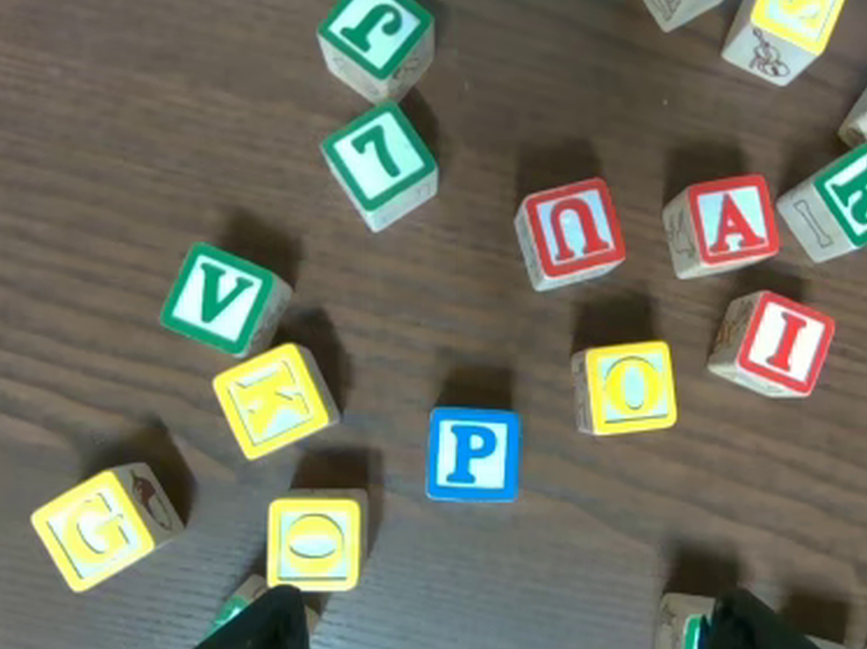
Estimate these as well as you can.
<question>Getting the yellow-topped end cube at 621,373 to the green-topped cube at 380,24 means moving it which way on screen, right or left?
[a] left
[b] right</question>
<answer>a</answer>
<question>To get to the green-topped cube at 380,24 in this view, which way must the yellow cube at 105,524 slide, left or right?
[a] right
[b] left</question>
<answer>a</answer>
<question>Taking the green-topped cube at 380,24 as the starting point, is the yellow-topped end cube at 621,373 up or down in the frame?
[a] down
[b] up</question>
<answer>a</answer>
